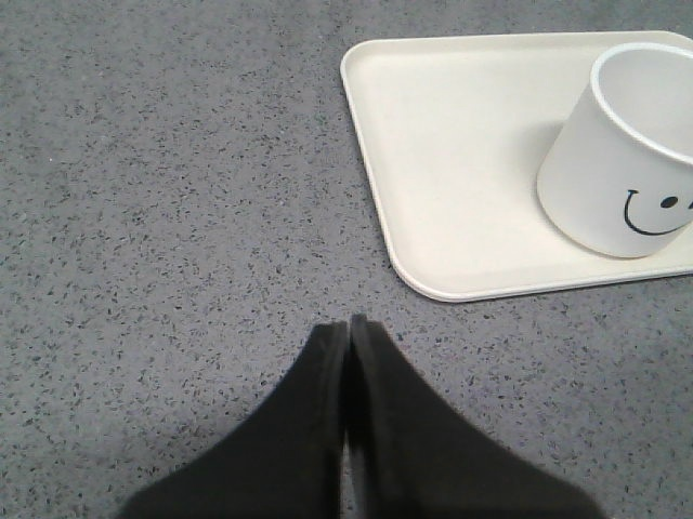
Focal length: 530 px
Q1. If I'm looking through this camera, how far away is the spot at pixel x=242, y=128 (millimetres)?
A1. The depth is 353mm.

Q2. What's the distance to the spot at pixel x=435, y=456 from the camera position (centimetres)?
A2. I'd say 6.8cm.

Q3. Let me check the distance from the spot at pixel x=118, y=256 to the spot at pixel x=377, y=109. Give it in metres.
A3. About 0.195m.

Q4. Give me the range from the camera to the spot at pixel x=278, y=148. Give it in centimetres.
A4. 34.5cm or so.

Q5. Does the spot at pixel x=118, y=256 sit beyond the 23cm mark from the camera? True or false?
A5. True

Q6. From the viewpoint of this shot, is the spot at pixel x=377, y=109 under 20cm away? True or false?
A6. False

